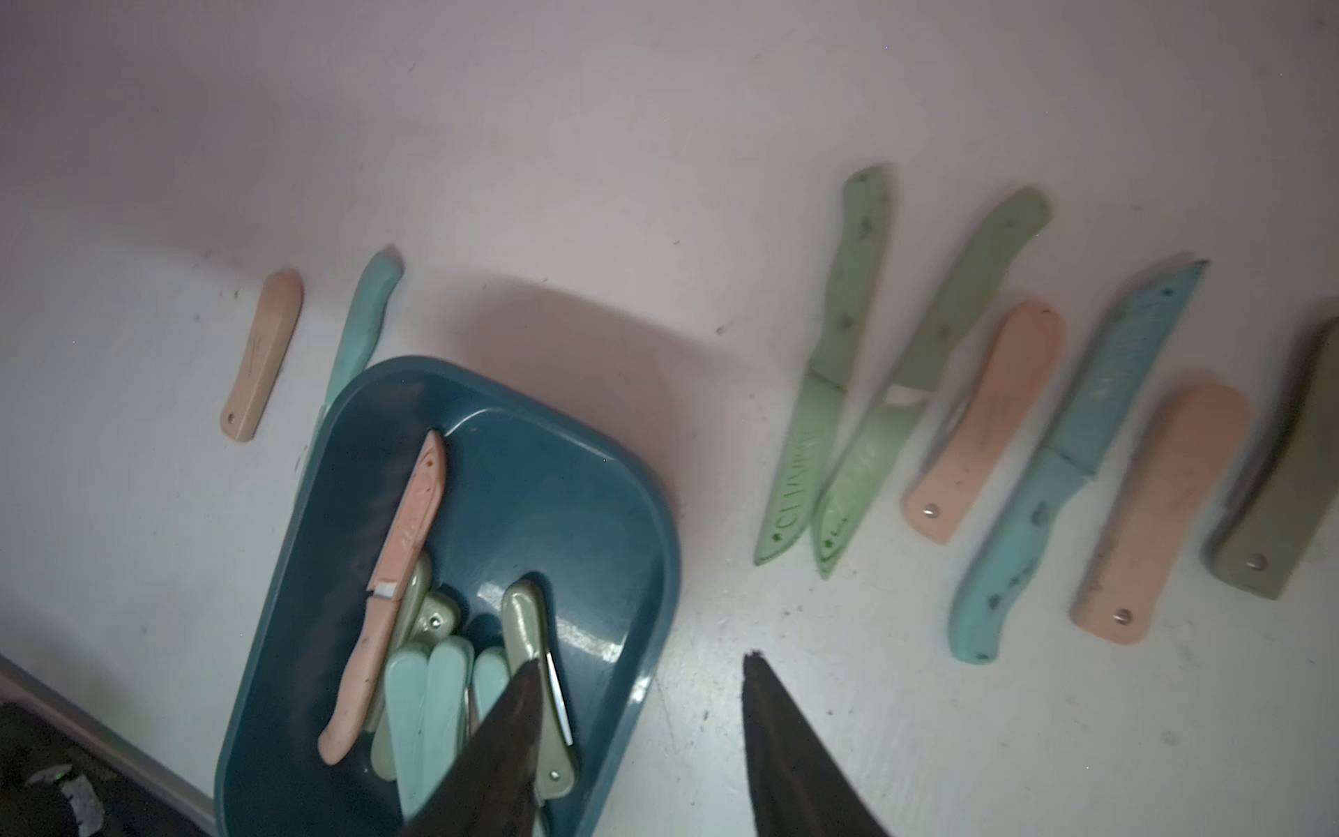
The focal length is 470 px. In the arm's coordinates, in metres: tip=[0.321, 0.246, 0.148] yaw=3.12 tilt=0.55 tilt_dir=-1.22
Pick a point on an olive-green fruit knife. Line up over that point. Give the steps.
Olive-green fruit knife: at (867, 199)
Where the gripper would land: (715, 544)
Gap right in the image ≈ 0.069 m
Gap up in the image ≈ 0.149 m
Image right, in the arm's axes = (cos(yaw), sin(yaw)) = (cos(3.12), sin(3.12)) = (-1.000, 0.022)
Image up, in the arm's axes = (-sin(yaw), cos(yaw)) = (-0.022, -1.000)
Move = gap right · image right + gap up · image up = 0.069 · (-1.000, 0.022) + 0.149 · (-0.022, -1.000) = (-0.072, -0.147) m
Goal = tip + move = (0.321, 0.246) + (-0.072, -0.147) = (0.249, 0.099) m
Distance to move = √((-0.072)² + (-0.147)²) = 0.164 m
Already lined up (within 0.02 m)? 0.164 ≥ 0.02, so no
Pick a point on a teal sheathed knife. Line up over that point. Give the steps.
Teal sheathed knife: at (1067, 460)
Where the gripper would land: (715, 544)
Gap right in the image ≈ 0.146 m
Gap up in the image ≈ 0.040 m
Image right, in the arm's axes = (cos(yaw), sin(yaw)) = (cos(3.12), sin(3.12)) = (-1.000, 0.022)
Image up, in the arm's axes = (-sin(yaw), cos(yaw)) = (-0.022, -1.000)
Move = gap right · image right + gap up · image up = 0.146 · (-1.000, 0.022) + 0.040 · (-0.022, -1.000) = (-0.147, -0.037) m
Goal = tip + move = (0.321, 0.246) + (-0.147, -0.037) = (0.174, 0.209) m
Distance to move = √((-0.147)² + (-0.037)²) = 0.152 m
Already lined up (within 0.02 m)? 0.152 ≥ 0.02, so no
